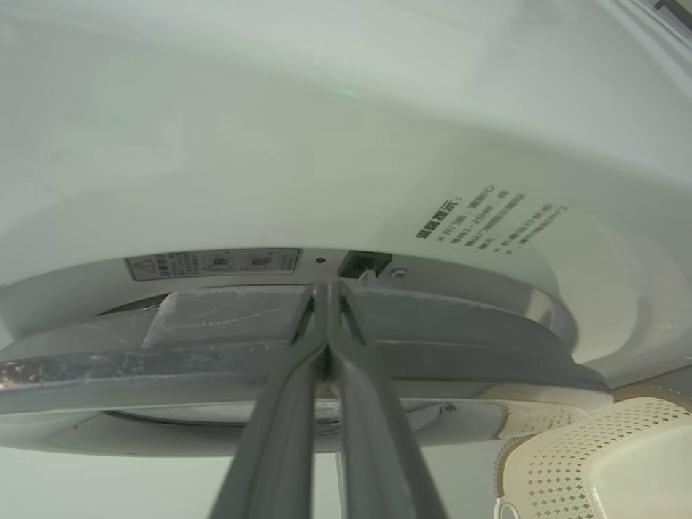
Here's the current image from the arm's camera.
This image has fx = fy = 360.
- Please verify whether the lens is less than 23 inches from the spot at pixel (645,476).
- Yes
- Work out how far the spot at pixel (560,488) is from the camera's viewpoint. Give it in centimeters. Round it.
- Close to 44 centimeters.
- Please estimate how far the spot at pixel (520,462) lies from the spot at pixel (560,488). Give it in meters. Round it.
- Somewhere around 0.07 meters.
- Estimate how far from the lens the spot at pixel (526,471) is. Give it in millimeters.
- Depth: 439 millimeters.
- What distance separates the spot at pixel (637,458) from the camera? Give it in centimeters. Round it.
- Estimated at 41 centimeters.
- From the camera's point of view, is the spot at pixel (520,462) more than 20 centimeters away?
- Yes
